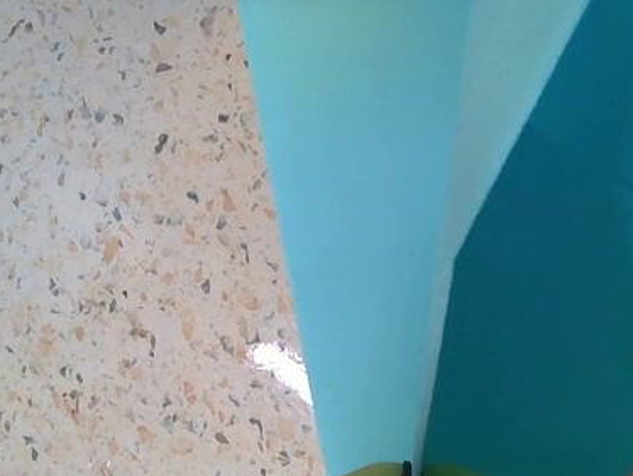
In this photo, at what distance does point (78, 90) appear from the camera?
14.3cm

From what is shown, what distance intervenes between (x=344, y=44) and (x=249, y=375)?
0.061m

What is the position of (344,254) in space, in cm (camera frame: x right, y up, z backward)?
(0.5, -0.3, -11.4)

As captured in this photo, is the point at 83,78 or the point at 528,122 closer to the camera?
the point at 528,122

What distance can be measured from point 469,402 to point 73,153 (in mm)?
96

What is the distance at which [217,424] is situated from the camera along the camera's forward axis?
128 mm

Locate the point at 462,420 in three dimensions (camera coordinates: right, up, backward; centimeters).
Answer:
(2.3, -2.8, -10.1)

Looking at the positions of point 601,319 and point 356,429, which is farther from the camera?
point 356,429

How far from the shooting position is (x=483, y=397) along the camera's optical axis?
3.91 inches

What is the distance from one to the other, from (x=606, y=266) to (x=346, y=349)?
0.045 metres

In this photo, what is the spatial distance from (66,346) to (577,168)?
11.1 centimetres

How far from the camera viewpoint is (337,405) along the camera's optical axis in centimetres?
11.4

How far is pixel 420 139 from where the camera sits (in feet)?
0.349

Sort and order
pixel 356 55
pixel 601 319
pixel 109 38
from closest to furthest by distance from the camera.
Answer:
1. pixel 601 319
2. pixel 356 55
3. pixel 109 38

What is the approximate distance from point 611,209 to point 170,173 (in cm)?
8.2

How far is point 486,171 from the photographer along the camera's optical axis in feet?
0.324

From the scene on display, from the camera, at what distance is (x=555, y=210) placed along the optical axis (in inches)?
3.69

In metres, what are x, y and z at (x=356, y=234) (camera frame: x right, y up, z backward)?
(0.007, 0.001, -0.113)

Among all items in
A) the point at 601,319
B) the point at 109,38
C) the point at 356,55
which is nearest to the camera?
the point at 601,319

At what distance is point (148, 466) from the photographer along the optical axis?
13.7cm

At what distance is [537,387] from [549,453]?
10 mm

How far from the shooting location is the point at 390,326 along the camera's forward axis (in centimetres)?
10.9
